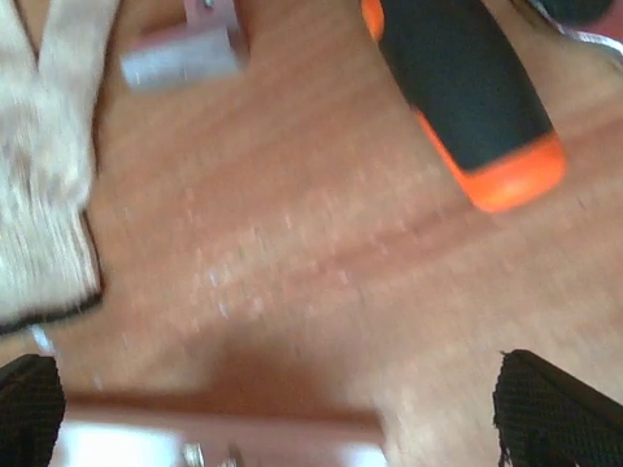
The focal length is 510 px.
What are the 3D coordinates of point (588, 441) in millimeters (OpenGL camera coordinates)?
(37, -28, -72)

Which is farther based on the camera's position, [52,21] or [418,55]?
[52,21]

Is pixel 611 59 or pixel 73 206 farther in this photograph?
pixel 73 206

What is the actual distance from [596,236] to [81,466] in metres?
0.23

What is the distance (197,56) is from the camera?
0.18m

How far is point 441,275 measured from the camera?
8.00 inches

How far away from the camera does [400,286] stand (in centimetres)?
20.6

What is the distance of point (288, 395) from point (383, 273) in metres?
0.07

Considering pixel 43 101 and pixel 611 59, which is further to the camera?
pixel 43 101

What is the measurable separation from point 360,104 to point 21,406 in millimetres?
155

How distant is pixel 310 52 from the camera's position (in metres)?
0.20

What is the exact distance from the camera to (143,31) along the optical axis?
0.20m

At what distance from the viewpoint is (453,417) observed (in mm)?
211

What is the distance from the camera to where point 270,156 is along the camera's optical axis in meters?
0.20

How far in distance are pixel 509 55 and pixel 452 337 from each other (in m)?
0.11

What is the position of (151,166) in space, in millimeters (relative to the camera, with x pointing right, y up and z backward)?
(-68, 28, -209)

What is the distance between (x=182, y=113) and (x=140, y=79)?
23 millimetres

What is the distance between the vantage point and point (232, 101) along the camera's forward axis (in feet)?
0.66

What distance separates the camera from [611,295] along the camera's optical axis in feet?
0.65

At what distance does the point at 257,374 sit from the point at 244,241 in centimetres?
5.7

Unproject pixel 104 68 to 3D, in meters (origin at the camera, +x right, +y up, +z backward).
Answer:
(-0.088, 0.070, -0.204)
